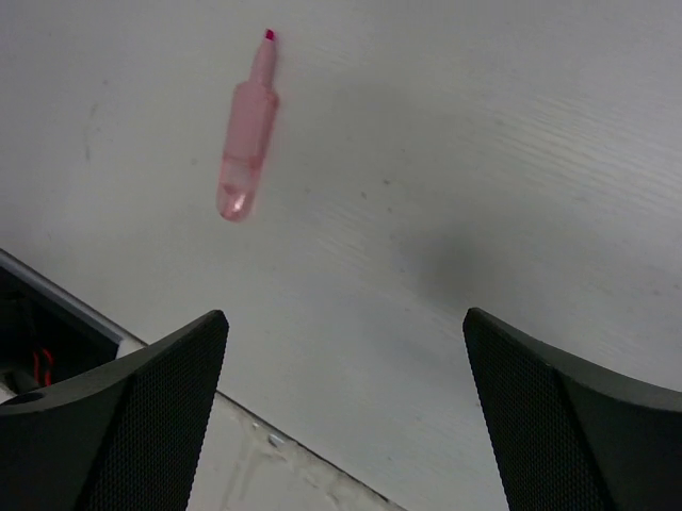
(1) Which way should I jog the tool to line it up with the pink marker located at <247, 138>, left or right?
Solution: left
(2) how far ahead along the gripper direction is the pink marker located at <247, 138>
Solution: 13.8 cm
